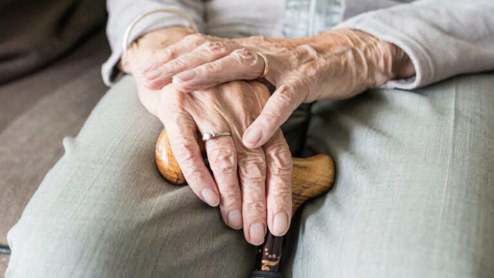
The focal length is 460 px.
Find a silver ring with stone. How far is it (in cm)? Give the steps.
Location: (214, 135)
Edges: (202, 137), (231, 133)
Span in the image = √((231 - 202)² + (137 - 133)²) = 29 px
Physical span ≈ 1.8 cm
Depth = focal length × physical span / span in the image = 460 × 1.8 / 29 = 28.6 cm
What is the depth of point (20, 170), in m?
0.360
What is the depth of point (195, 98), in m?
0.310
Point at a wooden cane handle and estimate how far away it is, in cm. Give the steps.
Location: (301, 177)
Edges: (155, 157), (333, 181)
Span in the image = √((333 - 155)² + (181 - 157)²) = 180 px
Physical span ≈ 12.5 cm
Depth = focal length × physical span / span in the image = 460 × 12.5 / 180 = 31.9 cm
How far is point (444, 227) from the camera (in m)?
0.260
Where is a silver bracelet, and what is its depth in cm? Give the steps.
Location: (145, 15)
Edges: (121, 40), (183, 13)
Span in the image = √((183 - 121)² + (40 - 13)²) = 68 px
Physical span ≈ 5.8 cm
Depth = focal length × physical span / span in the image = 460 × 5.8 / 68 = 39.2 cm
